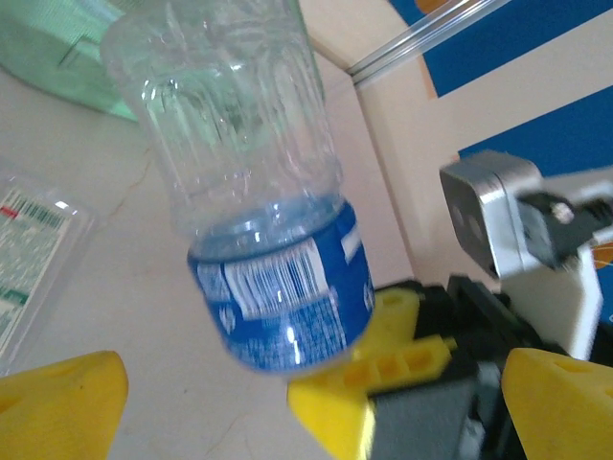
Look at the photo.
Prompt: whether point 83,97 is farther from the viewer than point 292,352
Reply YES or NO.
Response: YES

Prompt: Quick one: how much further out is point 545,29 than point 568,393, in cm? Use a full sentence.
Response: Subtracting the depth of point 568,393 from that of point 545,29 gives 54.2 cm.

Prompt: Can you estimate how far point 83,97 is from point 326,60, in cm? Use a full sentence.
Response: Point 326,60 and point 83,97 sit about 49.8 cm from each other.

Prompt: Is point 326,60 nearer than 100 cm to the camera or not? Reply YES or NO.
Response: YES

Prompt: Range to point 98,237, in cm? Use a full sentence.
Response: Along the camera's viewing axis, point 98,237 is 24.6 cm out.

